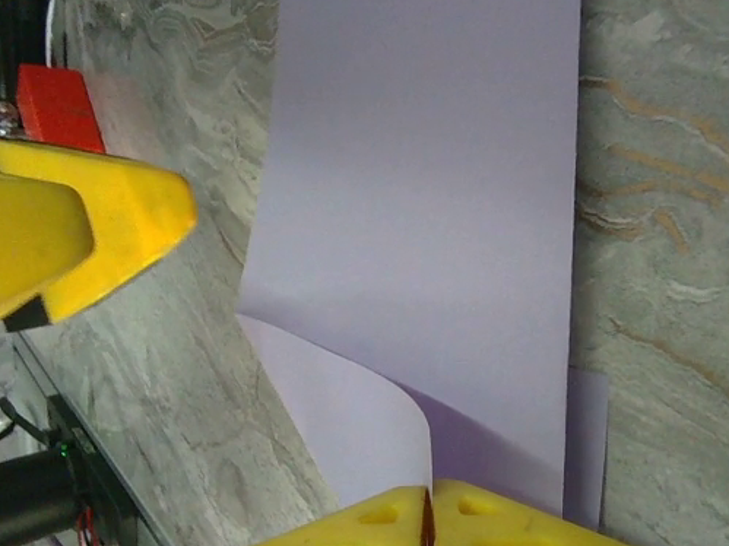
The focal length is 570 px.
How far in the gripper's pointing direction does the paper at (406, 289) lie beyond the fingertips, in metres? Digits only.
0.059
